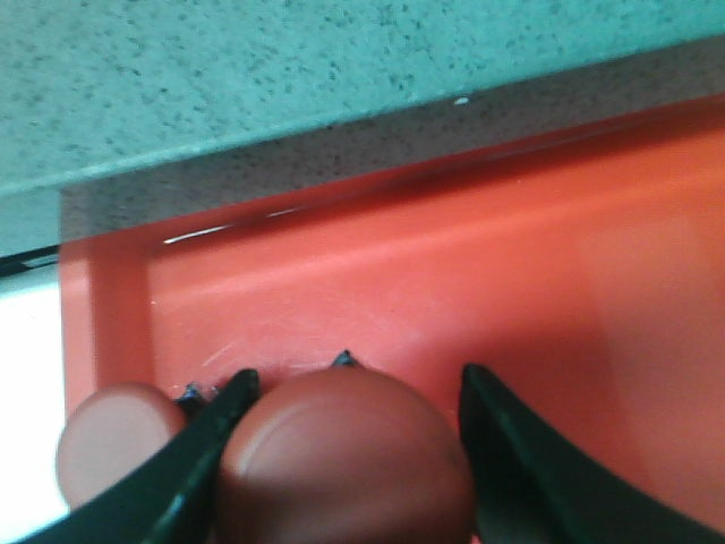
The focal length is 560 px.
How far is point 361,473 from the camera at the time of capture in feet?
0.244

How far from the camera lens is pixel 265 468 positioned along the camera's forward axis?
7.7cm

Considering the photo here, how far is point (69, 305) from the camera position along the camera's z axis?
222 mm

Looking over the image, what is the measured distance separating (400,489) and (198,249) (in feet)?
0.652

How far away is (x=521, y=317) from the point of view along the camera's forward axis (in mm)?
229

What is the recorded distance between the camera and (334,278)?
0.797ft

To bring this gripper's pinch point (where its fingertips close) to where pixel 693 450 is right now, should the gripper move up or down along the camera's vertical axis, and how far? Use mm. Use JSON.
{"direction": "down", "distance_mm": 39}

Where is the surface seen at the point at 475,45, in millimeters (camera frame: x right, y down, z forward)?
(34, -63, 165)

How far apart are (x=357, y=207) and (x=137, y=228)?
0.301ft

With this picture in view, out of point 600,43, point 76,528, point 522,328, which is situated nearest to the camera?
point 76,528

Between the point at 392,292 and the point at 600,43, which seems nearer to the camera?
the point at 600,43

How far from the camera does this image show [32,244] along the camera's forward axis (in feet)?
0.652

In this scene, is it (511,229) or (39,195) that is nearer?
(39,195)

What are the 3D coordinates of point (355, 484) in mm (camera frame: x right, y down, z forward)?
(-1, 30, 74)

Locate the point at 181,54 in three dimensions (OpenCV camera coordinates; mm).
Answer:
(-55, -63, 174)

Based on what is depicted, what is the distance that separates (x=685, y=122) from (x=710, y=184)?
29 mm

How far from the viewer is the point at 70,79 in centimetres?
17.6

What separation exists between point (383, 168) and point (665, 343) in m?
0.131

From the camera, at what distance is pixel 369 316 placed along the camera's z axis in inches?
9.30

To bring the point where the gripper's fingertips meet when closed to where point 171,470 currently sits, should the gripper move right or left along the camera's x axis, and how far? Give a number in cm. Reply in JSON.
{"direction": "left", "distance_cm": 2.7}

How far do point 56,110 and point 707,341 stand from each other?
0.804ft

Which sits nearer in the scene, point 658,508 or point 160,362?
point 658,508

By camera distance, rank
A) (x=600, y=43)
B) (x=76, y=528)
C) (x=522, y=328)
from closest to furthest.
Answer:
(x=76, y=528) < (x=600, y=43) < (x=522, y=328)

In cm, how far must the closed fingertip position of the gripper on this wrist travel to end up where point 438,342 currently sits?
11.7

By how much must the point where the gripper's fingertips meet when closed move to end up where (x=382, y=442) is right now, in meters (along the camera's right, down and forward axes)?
(0.000, -0.007, -0.040)

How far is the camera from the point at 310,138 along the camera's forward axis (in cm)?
16.8

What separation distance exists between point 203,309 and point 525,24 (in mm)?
169
